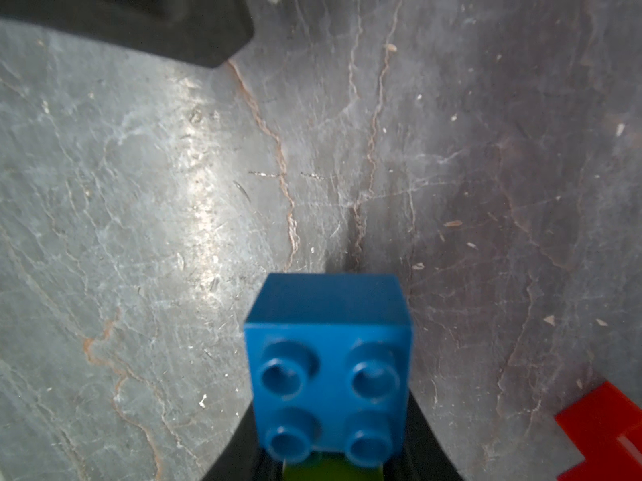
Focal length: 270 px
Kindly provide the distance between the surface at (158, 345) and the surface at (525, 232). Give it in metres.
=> roughly 0.167 metres
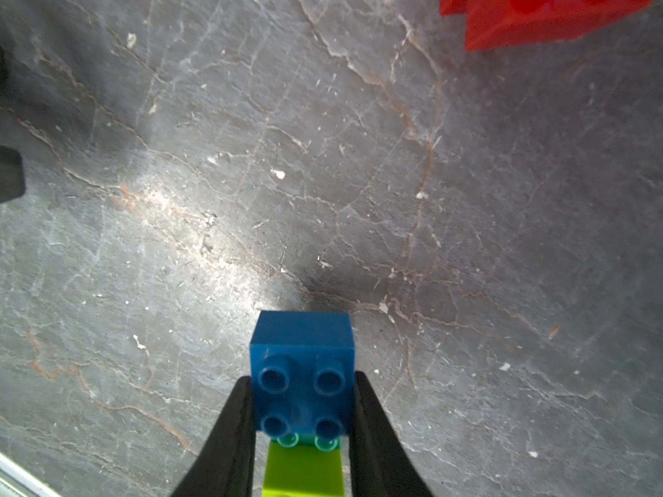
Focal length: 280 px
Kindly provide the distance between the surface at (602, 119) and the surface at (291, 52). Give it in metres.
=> roughly 0.118 metres
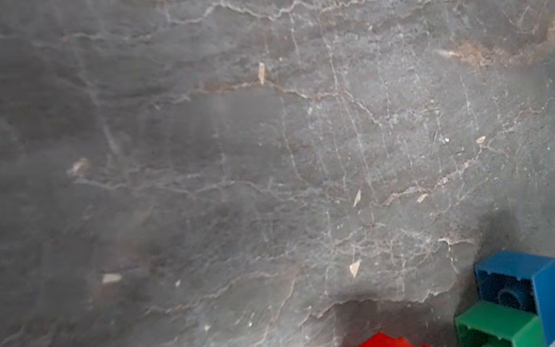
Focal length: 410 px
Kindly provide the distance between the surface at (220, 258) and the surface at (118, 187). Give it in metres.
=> roughly 0.033 metres
